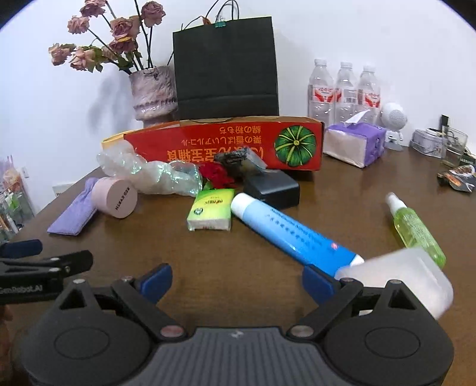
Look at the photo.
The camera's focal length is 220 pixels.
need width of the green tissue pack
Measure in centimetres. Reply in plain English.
The width across the green tissue pack works out to 4.6 cm.
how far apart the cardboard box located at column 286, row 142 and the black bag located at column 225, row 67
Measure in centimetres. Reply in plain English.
Taking depth into account, the cardboard box located at column 286, row 142 and the black bag located at column 225, row 67 are 29.1 cm apart.
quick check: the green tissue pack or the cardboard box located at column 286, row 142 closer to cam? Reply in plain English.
Comparing how far the green tissue pack and the cardboard box located at column 286, row 142 are from the camera, the nearer is the green tissue pack.
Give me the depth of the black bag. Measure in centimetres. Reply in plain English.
The camera depth at the black bag is 42.3 cm.
